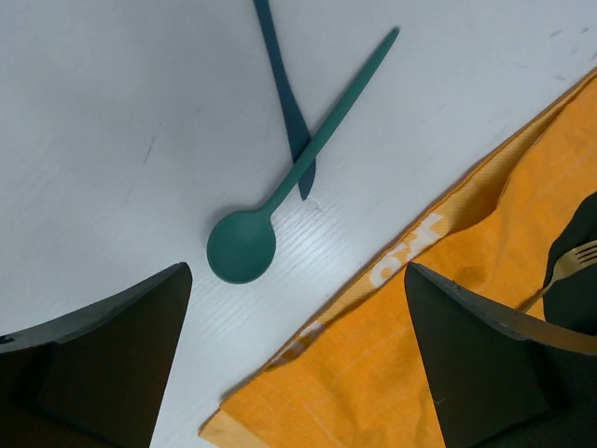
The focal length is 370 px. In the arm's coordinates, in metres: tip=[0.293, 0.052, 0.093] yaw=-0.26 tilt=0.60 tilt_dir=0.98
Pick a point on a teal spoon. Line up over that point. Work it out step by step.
Teal spoon: at (280, 188)
Where the gripper would land: (270, 218)
Offset right in the picture ≈ 0.007 m
Offset up in the picture ≈ 0.018 m
Picture right, in the arm's axes = (cos(yaw), sin(yaw)) = (cos(-0.26), sin(-0.26)) = (0.966, -0.257)
Picture up, in the arm's axes = (-sin(yaw), cos(yaw)) = (0.257, 0.966)
Move = offset right × picture right + offset up × picture up = 0.007 × (0.966, -0.257) + 0.018 × (0.257, 0.966) = (0.011, 0.016) m
New position = tip + move = (0.293, 0.052) + (0.011, 0.016) = (0.304, 0.068) m
Length of the move = √(0.011² + 0.016²) = 0.019 m
Already lined up (within 0.02 m)? 0.019 < 0.02, so yes
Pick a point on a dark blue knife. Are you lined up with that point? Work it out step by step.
Dark blue knife: at (285, 92)
Where the gripper would land: (270, 218)
Offset right in the picture ≈ 0.011 m
Offset up in the picture ≈ 0.071 m
Picture right, in the arm's axes = (cos(yaw), sin(yaw)) = (cos(-0.26), sin(-0.26)) = (0.966, -0.257)
Picture up, in the arm's axes = (-sin(yaw), cos(yaw)) = (0.257, 0.966)
Move = offset right × picture right + offset up × picture up = 0.011 × (0.966, -0.257) + 0.071 × (0.257, 0.966) = (0.029, 0.066) m
New position = tip + move = (0.293, 0.052) + (0.029, 0.066) = (0.322, 0.118) m
Length of the move = √(0.029² + 0.066²) = 0.072 m
Lined up (within 0.02 m)? 0.072 ≥ 0.02, so no
